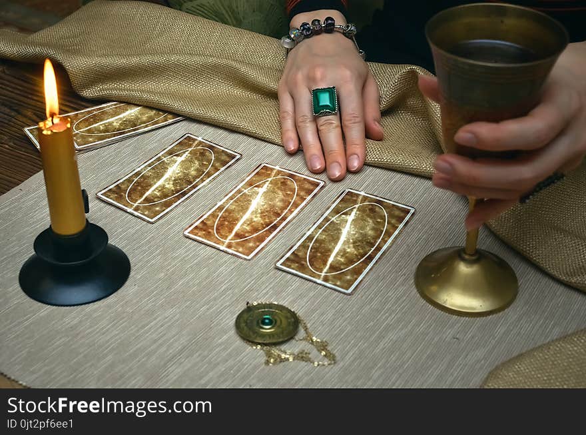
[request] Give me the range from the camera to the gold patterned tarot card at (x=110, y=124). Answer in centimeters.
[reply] 105.7 cm
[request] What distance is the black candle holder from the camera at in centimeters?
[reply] 85.1 cm
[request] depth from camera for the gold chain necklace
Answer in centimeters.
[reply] 81.5 cm
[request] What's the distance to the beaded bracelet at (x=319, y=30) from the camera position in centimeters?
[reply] 110.3 cm
